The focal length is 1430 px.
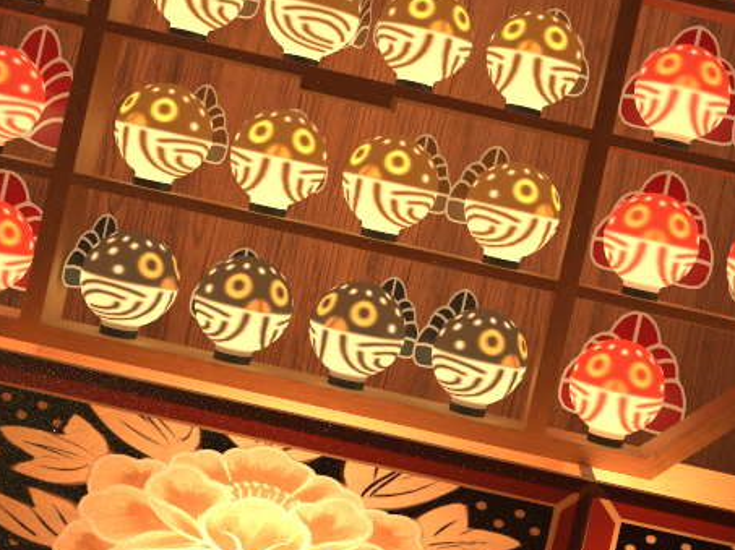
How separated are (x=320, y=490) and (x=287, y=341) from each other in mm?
777

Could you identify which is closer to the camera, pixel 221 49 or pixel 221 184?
pixel 221 49

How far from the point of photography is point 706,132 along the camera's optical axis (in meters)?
2.02

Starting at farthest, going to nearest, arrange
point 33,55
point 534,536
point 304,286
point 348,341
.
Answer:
point 304,286, point 33,55, point 348,341, point 534,536

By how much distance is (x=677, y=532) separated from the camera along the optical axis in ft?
6.21

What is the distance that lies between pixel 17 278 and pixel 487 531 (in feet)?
2.54

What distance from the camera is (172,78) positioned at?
8.80ft

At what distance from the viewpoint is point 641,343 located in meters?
2.13

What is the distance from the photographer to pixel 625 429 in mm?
2035

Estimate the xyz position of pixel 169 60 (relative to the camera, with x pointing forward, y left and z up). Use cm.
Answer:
(268, 36, 40)

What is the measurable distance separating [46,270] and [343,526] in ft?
1.84

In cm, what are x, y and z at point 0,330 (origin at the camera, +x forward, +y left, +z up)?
(209, 51, -8)

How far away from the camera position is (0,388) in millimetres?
1961

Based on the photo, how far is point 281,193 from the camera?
206 centimetres

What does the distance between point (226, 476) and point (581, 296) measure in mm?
547

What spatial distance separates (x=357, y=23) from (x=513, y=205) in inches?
13.9

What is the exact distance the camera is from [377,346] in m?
2.04

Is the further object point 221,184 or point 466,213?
point 221,184

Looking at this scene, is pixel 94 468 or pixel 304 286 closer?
pixel 94 468

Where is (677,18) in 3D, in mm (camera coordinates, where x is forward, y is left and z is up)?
(2595, -571, 474)

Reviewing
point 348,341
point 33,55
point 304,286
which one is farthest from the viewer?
point 304,286

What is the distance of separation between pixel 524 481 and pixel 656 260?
364mm

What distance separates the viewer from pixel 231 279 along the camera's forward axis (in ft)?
6.74
